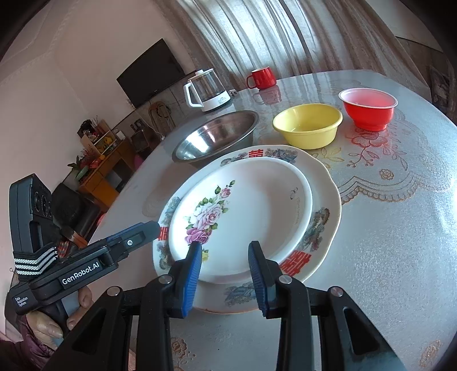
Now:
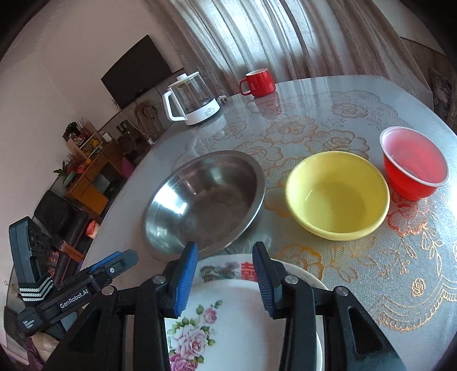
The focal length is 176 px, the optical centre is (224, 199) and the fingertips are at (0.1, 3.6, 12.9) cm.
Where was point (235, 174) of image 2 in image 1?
[244, 126]
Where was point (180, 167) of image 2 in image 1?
[205, 123]
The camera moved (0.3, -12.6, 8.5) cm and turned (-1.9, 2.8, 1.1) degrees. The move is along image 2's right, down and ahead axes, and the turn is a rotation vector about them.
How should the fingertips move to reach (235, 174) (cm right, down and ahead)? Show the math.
In image 1: (244, 126)
Lens distortion: too large to triangulate
Depth ~ 23.2 cm
Right of the camera = (x - centre x) * depth / focal length = (235 - 224) * 23.2 / 176 = 1.4 cm
Down from the camera = (y - centre y) * depth / focal length = (174 - 199) * 23.2 / 176 = -3.3 cm
From the fingertips = (right, down, depth) - fingertips = (1.4, -3.3, 23.2) - (0.1, 3.6, 12.9) = (1.3, -6.9, 10.3) cm
If I closed now, would that point be between the fingertips? no
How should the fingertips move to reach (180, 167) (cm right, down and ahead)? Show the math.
In image 1: (205, 123)
Lens distortion: too large to triangulate
Depth ~ 26.8 cm
Right of the camera ~ -6.9 cm
Down from the camera ~ -5.0 cm
From the fingertips = (right, down, depth) - fingertips = (-6.9, -5.0, 26.8) - (0.1, 3.6, 12.9) = (-7.0, -8.6, 13.9) cm
If I closed now, would that point be between the fingertips? no
